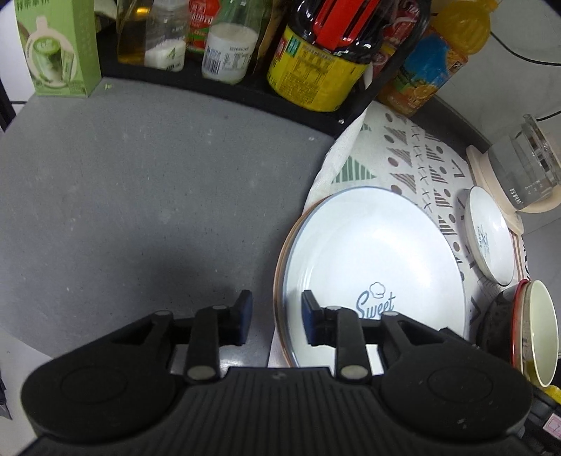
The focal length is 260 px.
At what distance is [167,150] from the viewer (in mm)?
223

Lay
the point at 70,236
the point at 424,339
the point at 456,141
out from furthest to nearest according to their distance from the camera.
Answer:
1. the point at 456,141
2. the point at 70,236
3. the point at 424,339

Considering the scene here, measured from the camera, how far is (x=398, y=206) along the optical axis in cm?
22.3

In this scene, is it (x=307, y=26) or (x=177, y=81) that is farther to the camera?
(x=177, y=81)

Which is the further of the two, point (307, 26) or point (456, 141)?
point (456, 141)

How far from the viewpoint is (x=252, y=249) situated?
0.217m

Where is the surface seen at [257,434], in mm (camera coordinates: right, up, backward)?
(-4, -40, -40)

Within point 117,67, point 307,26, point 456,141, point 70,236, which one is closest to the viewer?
point 70,236

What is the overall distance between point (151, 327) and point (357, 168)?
269mm

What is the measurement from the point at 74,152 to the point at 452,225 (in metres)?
0.479

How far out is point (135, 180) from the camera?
20.3cm

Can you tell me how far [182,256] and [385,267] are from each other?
0.578 ft

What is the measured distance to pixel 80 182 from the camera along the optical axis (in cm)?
18.4

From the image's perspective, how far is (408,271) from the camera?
0.741ft

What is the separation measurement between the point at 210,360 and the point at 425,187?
36.3 centimetres

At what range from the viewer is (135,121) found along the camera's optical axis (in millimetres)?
221

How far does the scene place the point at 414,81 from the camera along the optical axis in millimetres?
308

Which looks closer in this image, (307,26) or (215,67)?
(307,26)

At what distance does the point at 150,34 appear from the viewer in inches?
7.49

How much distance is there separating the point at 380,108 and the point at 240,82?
0.724ft

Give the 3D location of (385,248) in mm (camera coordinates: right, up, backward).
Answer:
(100, -14, -225)

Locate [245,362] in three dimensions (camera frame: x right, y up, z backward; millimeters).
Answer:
(-24, -99, -182)

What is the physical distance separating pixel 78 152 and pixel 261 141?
0.192 metres
